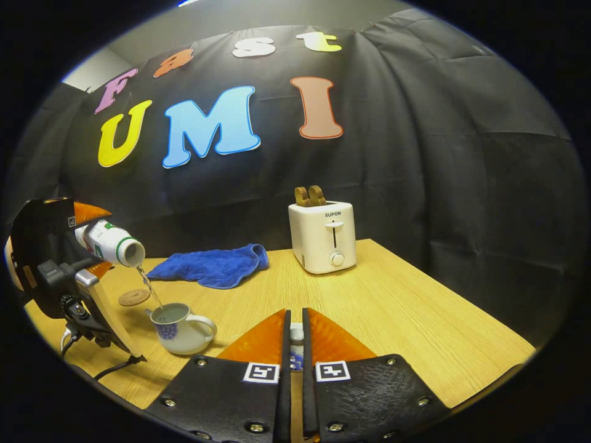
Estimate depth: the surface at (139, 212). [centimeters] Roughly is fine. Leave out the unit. 59
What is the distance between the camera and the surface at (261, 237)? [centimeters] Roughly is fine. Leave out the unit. 66
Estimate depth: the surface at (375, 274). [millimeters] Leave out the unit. 378
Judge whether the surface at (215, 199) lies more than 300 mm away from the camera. Yes.
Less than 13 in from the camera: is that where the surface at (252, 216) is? No.
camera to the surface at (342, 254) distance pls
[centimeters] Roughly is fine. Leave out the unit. 41
